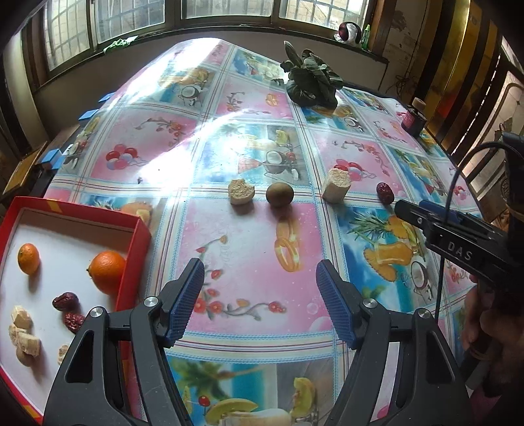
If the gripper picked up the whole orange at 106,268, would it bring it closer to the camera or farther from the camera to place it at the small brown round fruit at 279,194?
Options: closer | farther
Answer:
farther
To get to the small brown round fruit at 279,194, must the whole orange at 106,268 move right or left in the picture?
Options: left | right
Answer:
right
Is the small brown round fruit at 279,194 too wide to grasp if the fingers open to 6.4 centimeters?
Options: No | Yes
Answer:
No
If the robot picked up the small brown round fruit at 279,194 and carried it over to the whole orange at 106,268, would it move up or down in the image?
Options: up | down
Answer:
down
